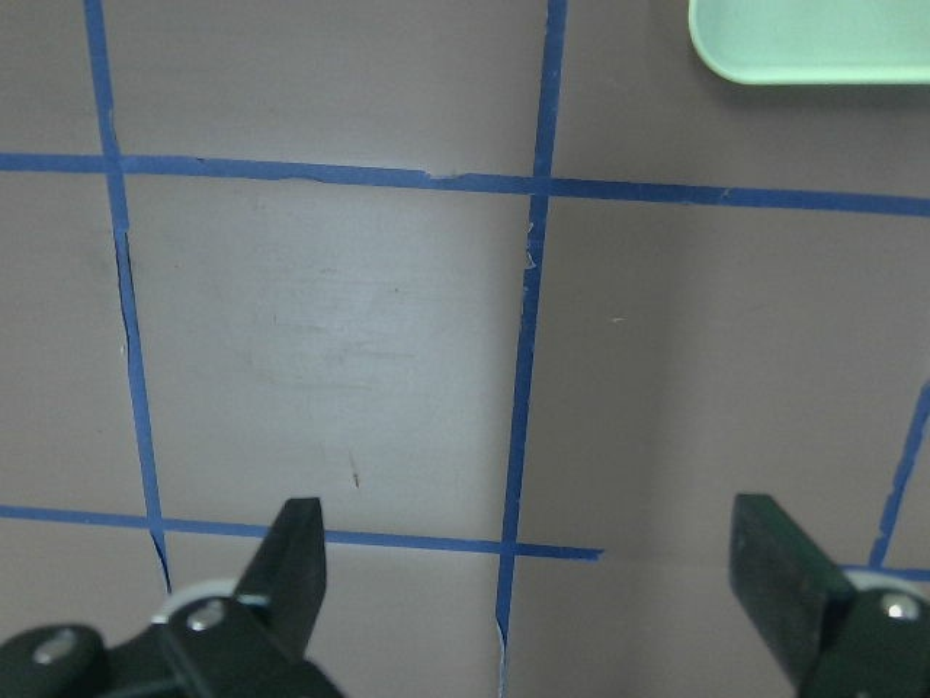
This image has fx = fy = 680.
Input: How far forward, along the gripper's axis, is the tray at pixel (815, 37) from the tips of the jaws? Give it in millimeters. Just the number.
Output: 220
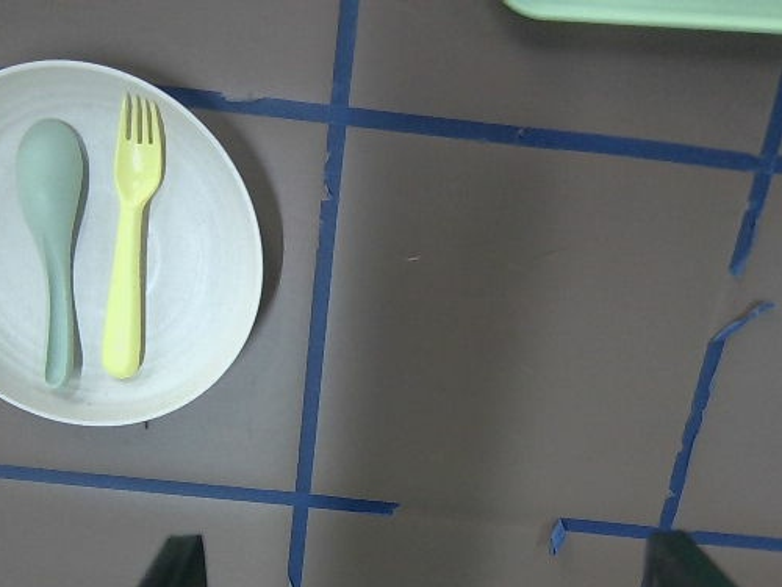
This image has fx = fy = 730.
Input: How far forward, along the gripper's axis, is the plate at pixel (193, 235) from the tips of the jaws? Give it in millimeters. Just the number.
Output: 277
